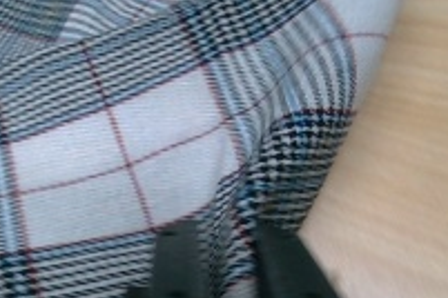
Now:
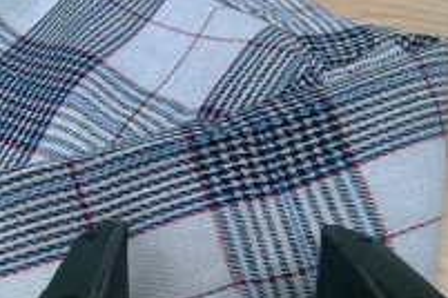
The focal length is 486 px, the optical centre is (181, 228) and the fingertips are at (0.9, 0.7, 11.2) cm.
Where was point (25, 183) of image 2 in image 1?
[46, 61]
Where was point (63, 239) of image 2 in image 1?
[80, 103]
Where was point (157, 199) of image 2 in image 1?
[156, 65]
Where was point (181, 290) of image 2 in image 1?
[184, 132]
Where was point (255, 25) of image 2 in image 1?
out of view
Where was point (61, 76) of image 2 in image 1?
out of view
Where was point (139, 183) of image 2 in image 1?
[140, 54]
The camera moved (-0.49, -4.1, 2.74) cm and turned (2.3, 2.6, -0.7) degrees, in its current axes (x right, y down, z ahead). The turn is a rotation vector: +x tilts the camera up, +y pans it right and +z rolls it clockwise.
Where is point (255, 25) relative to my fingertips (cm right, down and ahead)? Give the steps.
Same point in image 1: out of view, so can't triangulate
Depth ≈ 16.9 cm
Right of the camera = (x - centre x) · depth / focal length = (255 - 181) · 16.9 / 486 = 2.6 cm
Down from the camera = (y - centre y) · depth / focal length = (25 - 228) · 16.9 / 486 = -7.1 cm
From the fingertips = (right, down, depth) - fingertips = (2.6, -7.1, 16.9) - (0.9, 0.7, 11.2) = (1.7, -7.8, 5.7) cm
Would the fingertips close on that exact spot? no
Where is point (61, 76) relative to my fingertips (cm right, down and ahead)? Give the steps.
Same point in image 1: out of view, so can't triangulate
Depth ≈ 15.6 cm
Right of the camera = (x - centre x) · depth / focal length = (61 - 181) · 15.6 / 486 = -3.9 cm
Down from the camera = (y - centre y) · depth / focal length = (76 - 228) · 15.6 / 486 = -4.9 cm
From the fingertips = (right, down, depth) - fingertips = (-3.9, -4.9, 15.6) - (0.9, 0.7, 11.2) = (-4.8, -5.6, 4.4) cm
Would the fingertips close on that exact spot? no
